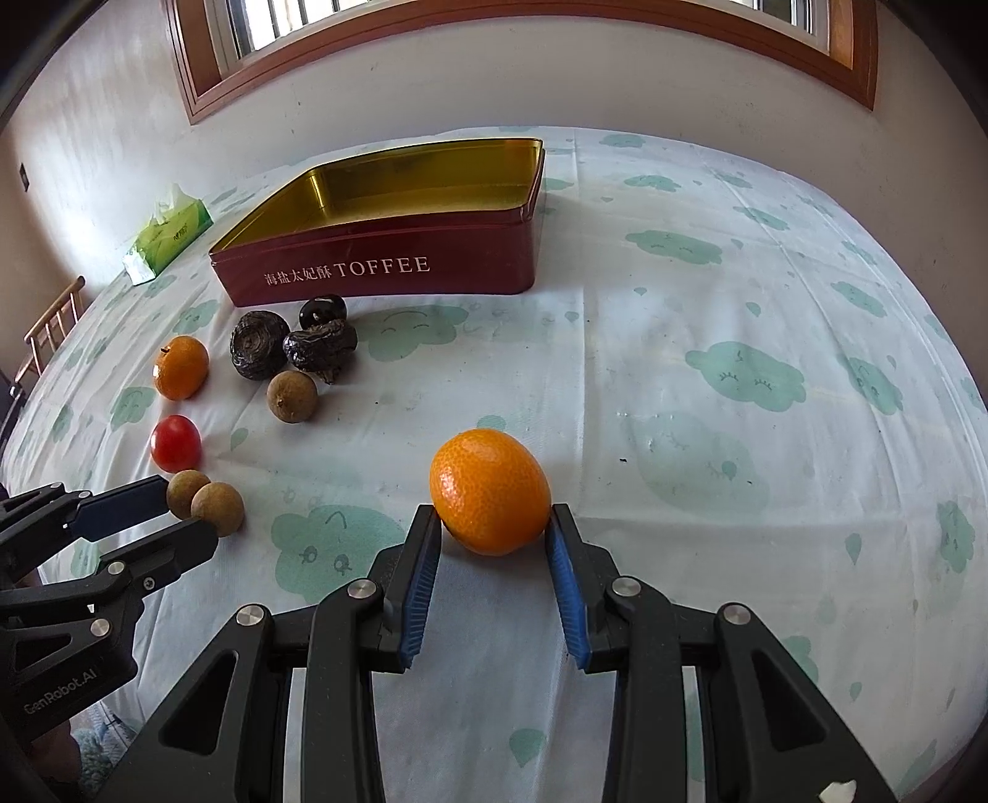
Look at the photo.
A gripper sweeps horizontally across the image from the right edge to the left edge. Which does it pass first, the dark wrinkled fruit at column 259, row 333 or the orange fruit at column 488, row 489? the orange fruit
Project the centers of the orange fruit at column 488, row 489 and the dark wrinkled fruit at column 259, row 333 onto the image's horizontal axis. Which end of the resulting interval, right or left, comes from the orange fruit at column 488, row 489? right
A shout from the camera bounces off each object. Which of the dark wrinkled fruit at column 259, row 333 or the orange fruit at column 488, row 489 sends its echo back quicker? the orange fruit
